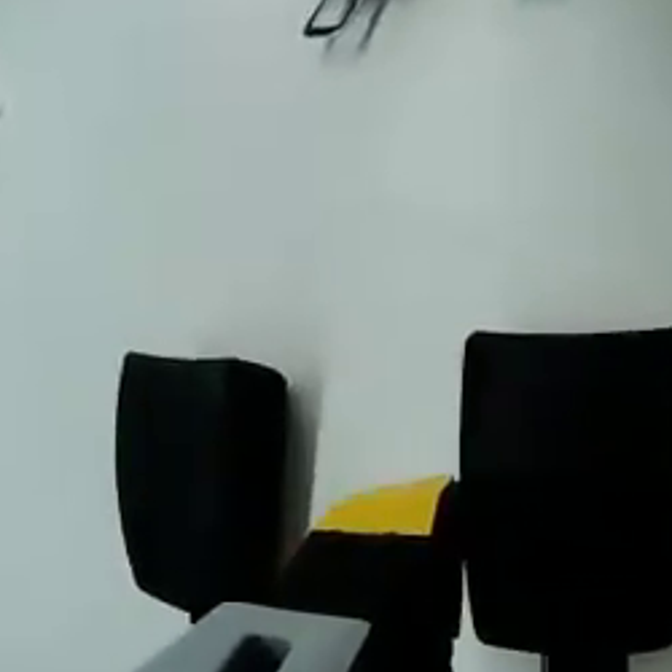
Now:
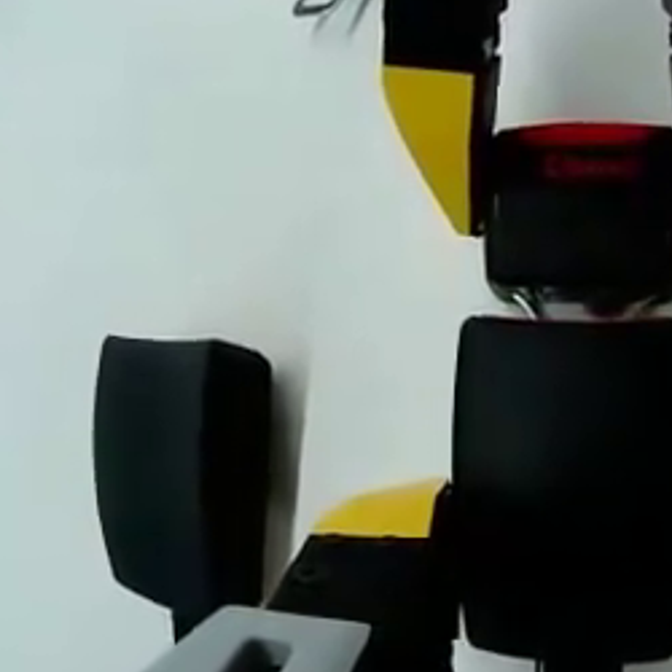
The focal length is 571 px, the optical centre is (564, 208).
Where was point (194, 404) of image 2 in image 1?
[213, 418]
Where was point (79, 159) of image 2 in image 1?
[96, 178]
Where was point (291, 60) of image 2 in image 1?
[303, 80]
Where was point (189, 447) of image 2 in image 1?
[208, 457]
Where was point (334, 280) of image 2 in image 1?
[346, 297]
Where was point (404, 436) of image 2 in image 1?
[413, 443]
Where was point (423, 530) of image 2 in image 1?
[425, 528]
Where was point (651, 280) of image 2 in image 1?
moved
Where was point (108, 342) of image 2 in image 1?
[129, 359]
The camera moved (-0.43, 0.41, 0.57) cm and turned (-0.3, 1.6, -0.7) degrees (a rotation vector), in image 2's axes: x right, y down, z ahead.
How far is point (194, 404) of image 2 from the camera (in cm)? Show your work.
In image 1: (213, 418)
Lens distortion: too large to triangulate
Estimated depth: about 11.1 cm
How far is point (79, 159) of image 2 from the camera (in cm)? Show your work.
In image 1: (96, 178)
Lens distortion: too large to triangulate
Estimated depth: about 18.9 cm
